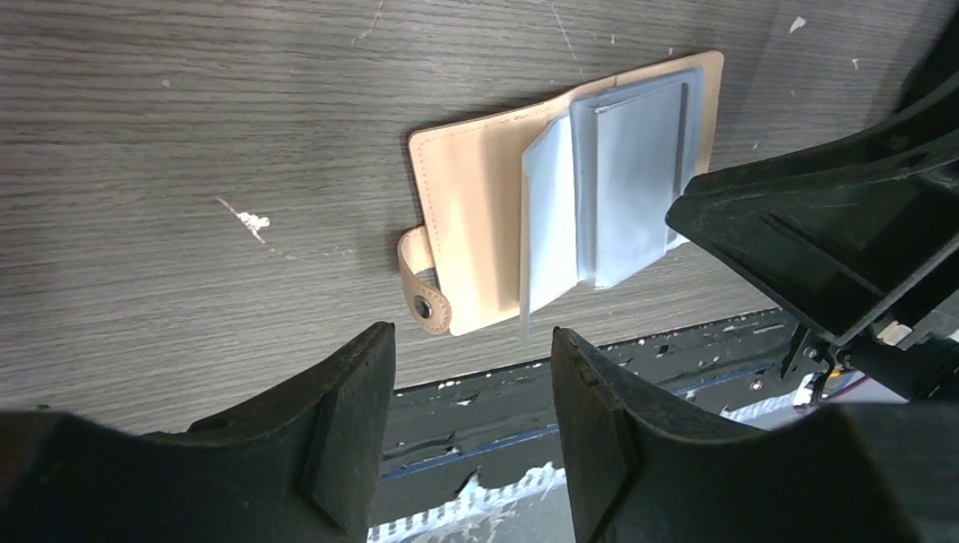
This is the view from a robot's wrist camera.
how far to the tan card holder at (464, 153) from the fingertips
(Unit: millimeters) 84 millimeters
